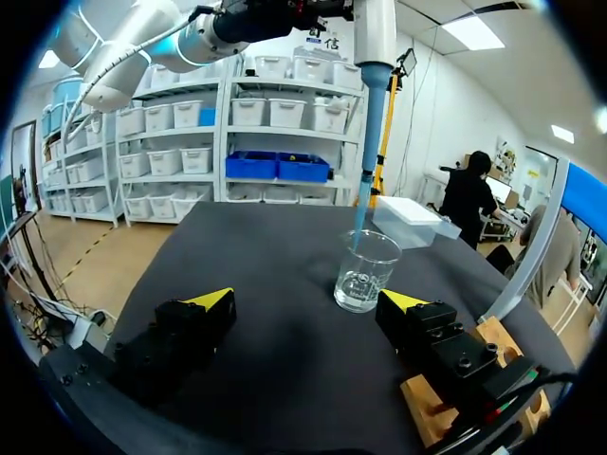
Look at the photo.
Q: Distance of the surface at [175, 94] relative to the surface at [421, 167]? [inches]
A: Looks like 122.1 in.
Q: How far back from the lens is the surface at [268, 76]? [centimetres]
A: Somewhere near 130.7 cm.
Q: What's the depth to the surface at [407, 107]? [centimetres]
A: 193.2 cm from the camera.
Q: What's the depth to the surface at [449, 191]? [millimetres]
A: Looks like 1289 mm.
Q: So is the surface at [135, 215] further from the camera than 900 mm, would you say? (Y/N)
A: Y.
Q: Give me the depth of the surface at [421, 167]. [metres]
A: The camera is 2.328 m from the surface at [421, 167].
